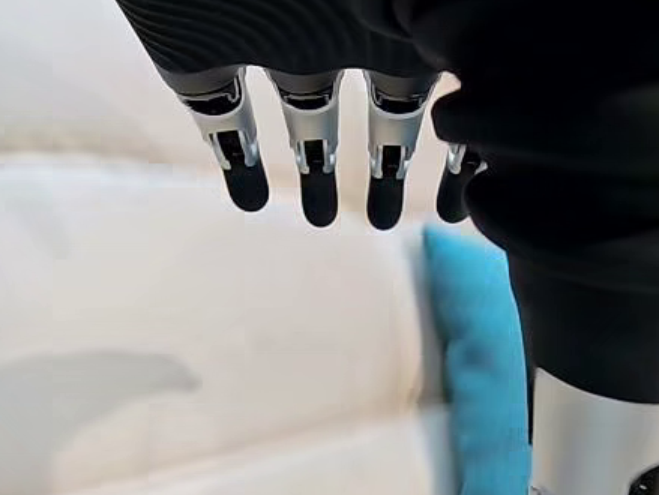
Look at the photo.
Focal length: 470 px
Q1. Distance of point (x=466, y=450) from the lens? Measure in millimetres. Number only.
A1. 367

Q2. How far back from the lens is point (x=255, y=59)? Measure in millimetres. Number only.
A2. 101

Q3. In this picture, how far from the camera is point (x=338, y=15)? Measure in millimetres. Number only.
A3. 85

